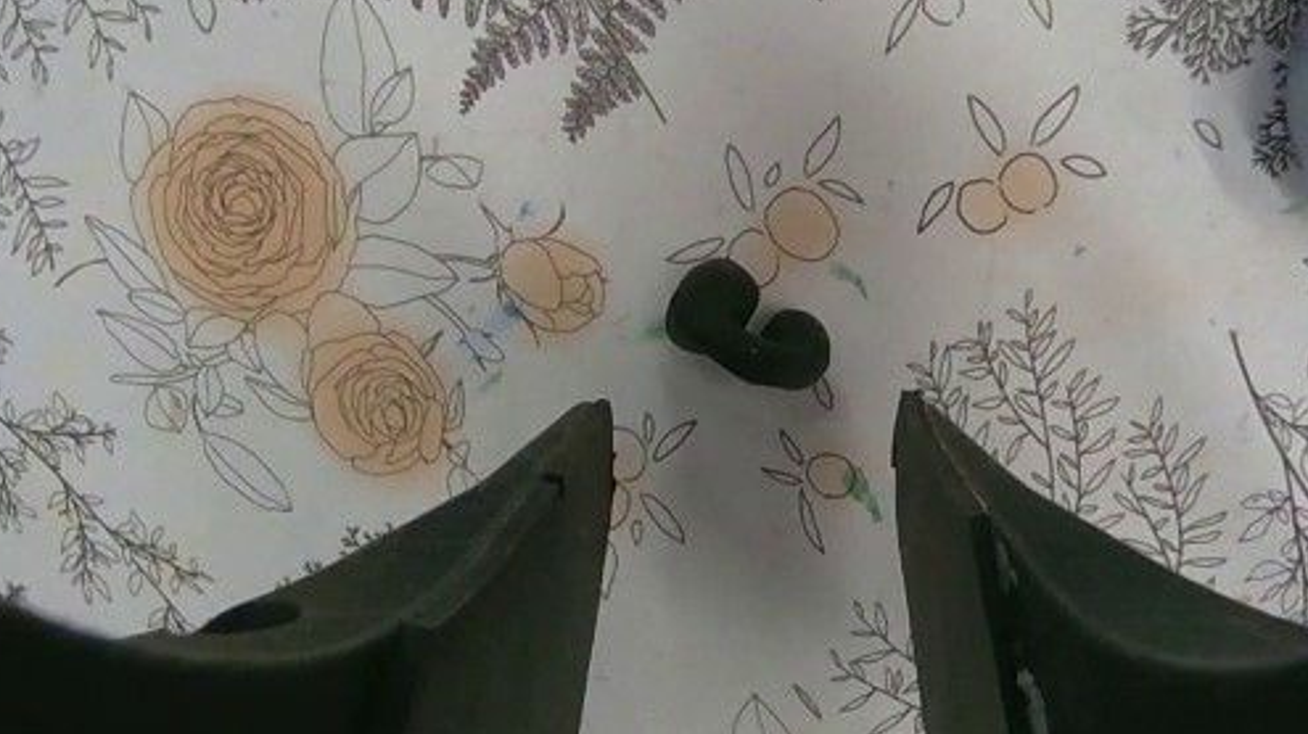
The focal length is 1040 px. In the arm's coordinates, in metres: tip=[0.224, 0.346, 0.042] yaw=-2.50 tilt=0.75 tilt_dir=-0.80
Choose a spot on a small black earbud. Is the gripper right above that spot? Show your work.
Small black earbud: at (717, 299)
Where the gripper would land: (770, 391)
Gap right in the picture ≈ -0.009 m
Gap up in the picture ≈ 0.015 m
Picture right, in the arm's axes = (cos(yaw), sin(yaw)) = (cos(-2.50), sin(-2.50)) = (-0.801, -0.598)
Picture up, in the arm's axes = (-sin(yaw), cos(yaw)) = (0.598, -0.801)
Move = gap right × picture right + gap up × picture up = -0.009 × (-0.801, -0.598) + 0.015 × (0.598, -0.801) = (0.016, -0.007) m
New position = tip + move = (0.224, 0.346) + (0.016, -0.007) = (0.240, 0.339) m
Length of the move = √(0.016² + (-0.007)²) = 0.017 m
Lined up (within 0.02 m)? 0.017 < 0.02, so yes
